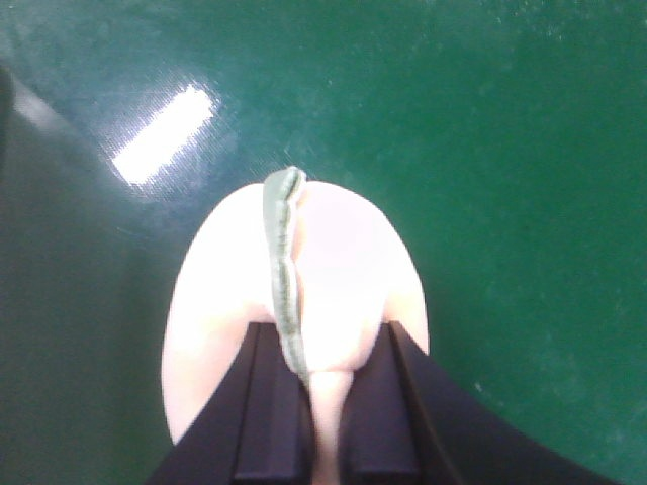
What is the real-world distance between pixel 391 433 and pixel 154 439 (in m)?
0.129

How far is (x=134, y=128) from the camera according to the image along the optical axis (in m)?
0.201

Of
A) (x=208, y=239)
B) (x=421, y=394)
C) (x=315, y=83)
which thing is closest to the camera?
(x=421, y=394)

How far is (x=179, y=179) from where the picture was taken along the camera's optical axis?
19.5 centimetres

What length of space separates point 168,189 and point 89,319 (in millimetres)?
56

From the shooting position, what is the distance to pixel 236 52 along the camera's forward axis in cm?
20.8

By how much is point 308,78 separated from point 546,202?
0.346 ft

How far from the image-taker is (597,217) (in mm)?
189

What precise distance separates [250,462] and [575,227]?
15.9 cm

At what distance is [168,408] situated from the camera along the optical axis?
5.19 inches

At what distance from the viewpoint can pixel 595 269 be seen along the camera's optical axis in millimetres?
184

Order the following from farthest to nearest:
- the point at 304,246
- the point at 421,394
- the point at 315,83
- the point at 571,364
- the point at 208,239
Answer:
the point at 315,83 > the point at 571,364 > the point at 208,239 > the point at 304,246 > the point at 421,394

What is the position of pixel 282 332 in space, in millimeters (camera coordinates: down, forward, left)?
(21, 99, 8)

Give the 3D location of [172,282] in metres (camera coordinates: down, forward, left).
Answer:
(0.020, 0.186, 0.056)

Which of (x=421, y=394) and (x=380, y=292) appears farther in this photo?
(x=380, y=292)

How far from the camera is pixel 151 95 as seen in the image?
205 mm

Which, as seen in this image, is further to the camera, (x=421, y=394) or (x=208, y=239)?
(x=208, y=239)

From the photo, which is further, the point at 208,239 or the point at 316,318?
the point at 208,239

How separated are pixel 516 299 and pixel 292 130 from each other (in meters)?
0.106

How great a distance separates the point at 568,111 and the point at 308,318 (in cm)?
16.1

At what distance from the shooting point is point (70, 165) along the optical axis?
198 mm

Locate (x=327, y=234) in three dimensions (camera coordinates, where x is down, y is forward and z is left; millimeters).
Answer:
(2, 114, -1)

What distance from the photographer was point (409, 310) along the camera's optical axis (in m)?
0.129
